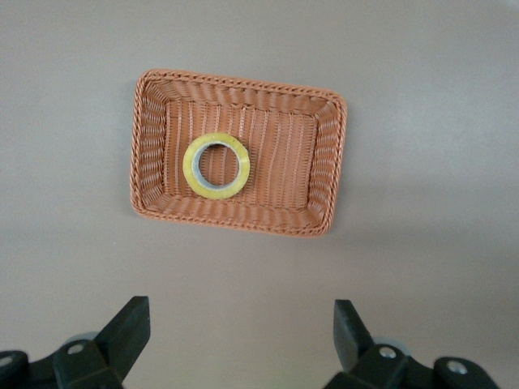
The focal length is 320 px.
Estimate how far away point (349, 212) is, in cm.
59.5
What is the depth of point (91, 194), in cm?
58.7
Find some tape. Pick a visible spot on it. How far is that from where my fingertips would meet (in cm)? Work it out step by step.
Where the fingertips would meet: at (242, 316), depth ≈ 16.4 cm
Tape: at (215, 192), depth ≈ 53.4 cm
Ahead = object depth - fingertip depth = 53.4 - 16.4 = 37.0 cm
Right of the fingertips ≈ -6.9 cm
Down from the fingertips ≈ -7.2 cm
Total distance = sqrt(ahead^2 + right^2 + down^2) = sqrt(37.0^2 + (-6.9)^2 + (-7.2)^2) = 38.3 cm
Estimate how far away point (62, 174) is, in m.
0.582
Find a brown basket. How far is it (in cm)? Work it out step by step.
Pixel: (290, 126)
Opposite edges: (133, 140), (340, 165)
Size in pixels = sqrt((340 - 133)^2 + (165 - 140)^2) = 209 px
Actual size ≈ 34.4 cm
Depth = focal length * actual size / size in pixels = 320 * 34.4 / 209 = 52.7 cm
